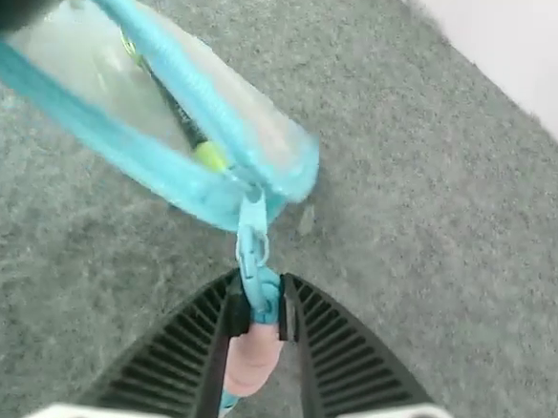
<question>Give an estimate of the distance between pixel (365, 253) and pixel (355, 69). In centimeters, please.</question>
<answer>16.1 cm or so.</answer>
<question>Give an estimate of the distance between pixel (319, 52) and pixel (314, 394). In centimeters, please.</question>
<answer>32.6 cm or so.</answer>
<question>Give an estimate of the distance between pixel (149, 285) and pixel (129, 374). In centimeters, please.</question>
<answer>18.6 cm or so.</answer>
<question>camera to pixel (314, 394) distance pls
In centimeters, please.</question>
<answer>About 8.7 cm.</answer>
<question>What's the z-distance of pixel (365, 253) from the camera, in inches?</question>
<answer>Around 12.1 in.</answer>
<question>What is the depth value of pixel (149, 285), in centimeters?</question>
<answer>Approximately 26.6 cm.</answer>
